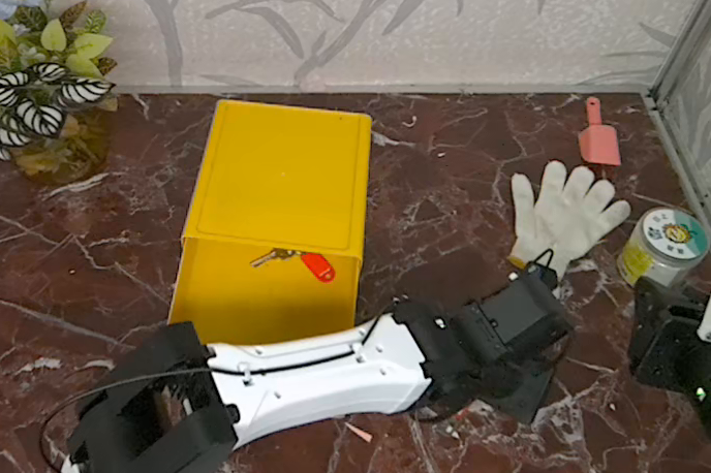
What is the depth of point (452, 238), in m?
1.062
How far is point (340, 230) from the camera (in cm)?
79.4
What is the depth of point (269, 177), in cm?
84.4
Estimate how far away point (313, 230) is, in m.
0.796
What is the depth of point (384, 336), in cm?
59.2
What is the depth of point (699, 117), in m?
1.200
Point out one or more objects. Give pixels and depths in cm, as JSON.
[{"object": "pink plastic scoop", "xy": [600, 147], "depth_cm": 113.2}]
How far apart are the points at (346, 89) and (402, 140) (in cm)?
13.5
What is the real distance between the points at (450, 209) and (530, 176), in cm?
13.9
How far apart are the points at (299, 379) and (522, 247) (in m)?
0.606
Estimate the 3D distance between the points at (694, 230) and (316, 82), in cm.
58.9
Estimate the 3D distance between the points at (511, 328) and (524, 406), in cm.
13.9
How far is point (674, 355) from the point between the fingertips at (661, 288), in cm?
10.4
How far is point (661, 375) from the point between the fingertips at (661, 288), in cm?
10.6
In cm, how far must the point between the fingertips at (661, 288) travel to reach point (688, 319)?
10.6
